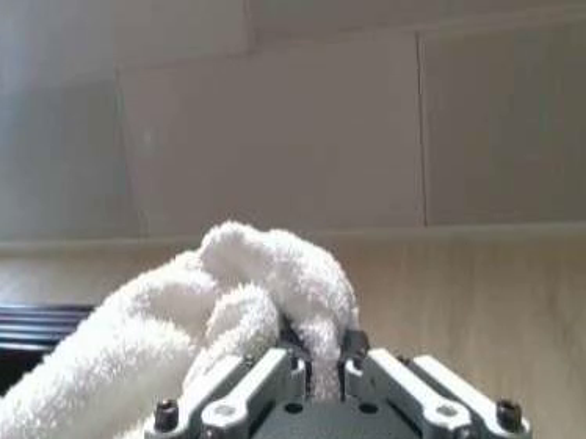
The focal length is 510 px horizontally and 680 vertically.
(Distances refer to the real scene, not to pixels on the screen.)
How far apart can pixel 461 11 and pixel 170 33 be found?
0.529 metres

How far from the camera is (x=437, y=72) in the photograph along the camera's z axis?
82.8 centimetres

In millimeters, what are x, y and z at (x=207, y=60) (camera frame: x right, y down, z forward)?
(-161, -227, 952)

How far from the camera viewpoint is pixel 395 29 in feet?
2.716

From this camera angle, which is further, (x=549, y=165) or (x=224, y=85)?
(x=224, y=85)

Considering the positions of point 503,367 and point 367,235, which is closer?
point 503,367

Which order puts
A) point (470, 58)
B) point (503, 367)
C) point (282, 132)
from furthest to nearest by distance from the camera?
1. point (282, 132)
2. point (470, 58)
3. point (503, 367)

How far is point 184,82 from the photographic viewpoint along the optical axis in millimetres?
981

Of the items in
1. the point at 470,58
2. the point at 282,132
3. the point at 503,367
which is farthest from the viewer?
the point at 282,132

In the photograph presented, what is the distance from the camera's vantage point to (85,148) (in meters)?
1.093

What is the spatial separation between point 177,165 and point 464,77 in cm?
57.1

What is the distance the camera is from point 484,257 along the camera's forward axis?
34.37 inches

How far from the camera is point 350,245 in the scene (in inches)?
38.18

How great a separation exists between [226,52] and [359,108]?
0.260 metres

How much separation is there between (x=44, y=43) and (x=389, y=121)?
716mm

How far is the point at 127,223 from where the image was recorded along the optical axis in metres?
1.126

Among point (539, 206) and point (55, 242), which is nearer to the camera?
point (539, 206)

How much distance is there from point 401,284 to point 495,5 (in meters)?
0.359

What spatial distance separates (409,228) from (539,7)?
35.3 centimetres

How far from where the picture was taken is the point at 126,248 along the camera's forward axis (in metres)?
1.140

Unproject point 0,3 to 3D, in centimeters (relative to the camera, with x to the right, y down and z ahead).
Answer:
(-60.8, -33.7, 103.5)

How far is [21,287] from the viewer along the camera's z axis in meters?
1.083

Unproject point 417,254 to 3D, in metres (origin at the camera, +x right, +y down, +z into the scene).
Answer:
(0.220, 0.045, 0.902)
